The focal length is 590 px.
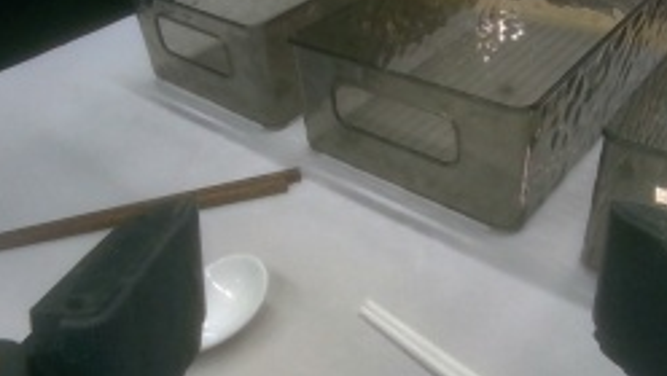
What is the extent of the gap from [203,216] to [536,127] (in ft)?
0.629

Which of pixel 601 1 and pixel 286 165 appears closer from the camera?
pixel 286 165

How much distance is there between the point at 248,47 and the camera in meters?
0.369

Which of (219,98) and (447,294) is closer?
(447,294)

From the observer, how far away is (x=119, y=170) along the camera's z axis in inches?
15.30

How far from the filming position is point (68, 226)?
346mm

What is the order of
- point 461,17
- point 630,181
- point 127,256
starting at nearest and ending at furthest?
point 127,256 < point 630,181 < point 461,17

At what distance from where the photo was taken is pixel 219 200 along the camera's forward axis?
350mm

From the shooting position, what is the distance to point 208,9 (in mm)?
499

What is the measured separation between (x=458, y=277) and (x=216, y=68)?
0.753 ft

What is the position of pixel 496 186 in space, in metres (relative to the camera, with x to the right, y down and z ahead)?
(0.081, -0.001, 0.288)

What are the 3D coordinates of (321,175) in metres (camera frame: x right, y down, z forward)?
(-0.007, -0.007, 0.359)

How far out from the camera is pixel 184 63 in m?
0.439

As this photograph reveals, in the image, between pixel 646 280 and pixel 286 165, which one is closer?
pixel 646 280

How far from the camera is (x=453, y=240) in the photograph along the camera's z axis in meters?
0.304

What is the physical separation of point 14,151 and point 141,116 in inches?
3.57

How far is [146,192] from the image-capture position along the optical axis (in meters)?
0.366

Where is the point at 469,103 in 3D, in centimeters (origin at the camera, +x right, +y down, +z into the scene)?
(6.3, -3.9, 26.8)

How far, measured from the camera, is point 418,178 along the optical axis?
0.324 metres

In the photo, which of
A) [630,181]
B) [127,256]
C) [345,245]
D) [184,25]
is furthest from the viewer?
[184,25]

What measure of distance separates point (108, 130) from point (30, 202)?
0.084m

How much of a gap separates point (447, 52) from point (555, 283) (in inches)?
9.48

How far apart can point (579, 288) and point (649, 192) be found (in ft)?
0.199
